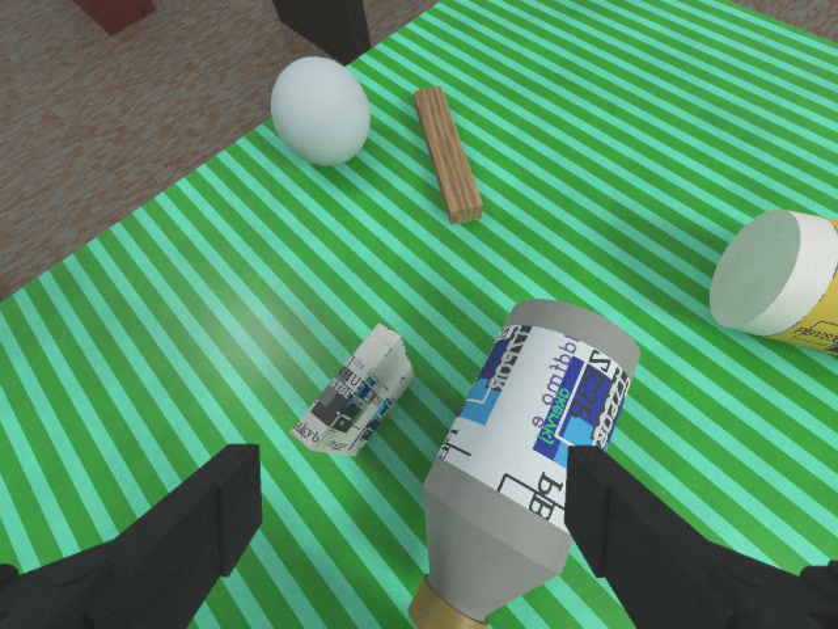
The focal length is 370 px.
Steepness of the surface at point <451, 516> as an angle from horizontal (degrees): 46
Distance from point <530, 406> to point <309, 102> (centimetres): 21.6
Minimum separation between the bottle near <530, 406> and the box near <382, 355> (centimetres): 3.3
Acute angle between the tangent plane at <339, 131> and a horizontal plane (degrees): 76
